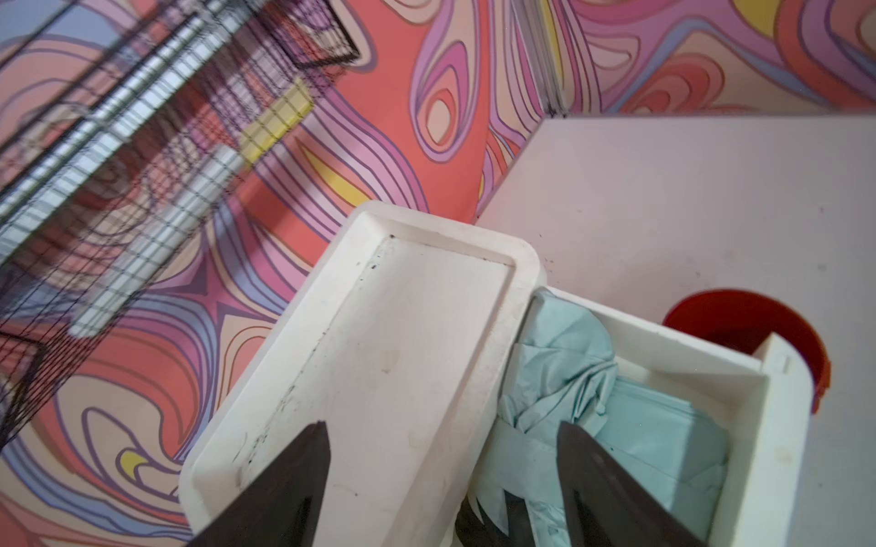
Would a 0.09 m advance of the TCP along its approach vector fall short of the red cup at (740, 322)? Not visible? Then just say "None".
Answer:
yep
